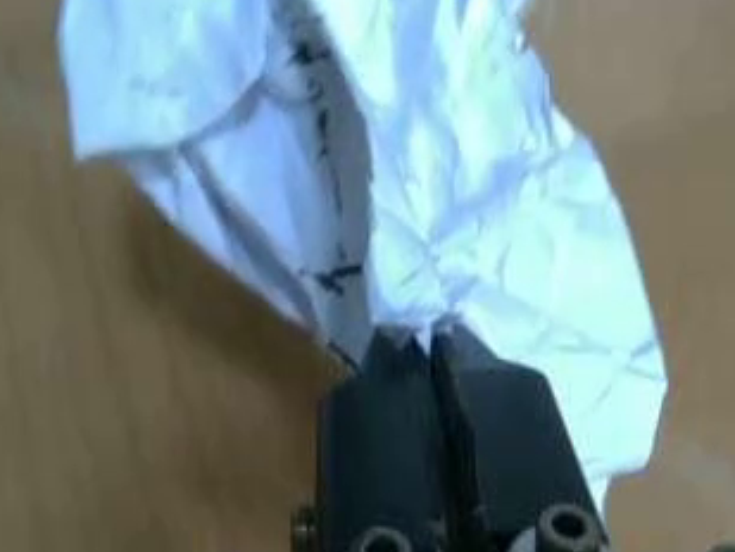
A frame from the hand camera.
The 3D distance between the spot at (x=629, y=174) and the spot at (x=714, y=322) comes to forty-seven millimetres.
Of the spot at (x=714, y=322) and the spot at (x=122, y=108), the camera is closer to the spot at (x=122, y=108).
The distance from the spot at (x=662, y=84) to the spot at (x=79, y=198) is two hundred two millimetres.
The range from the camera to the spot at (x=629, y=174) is two hundred sixty millimetres.
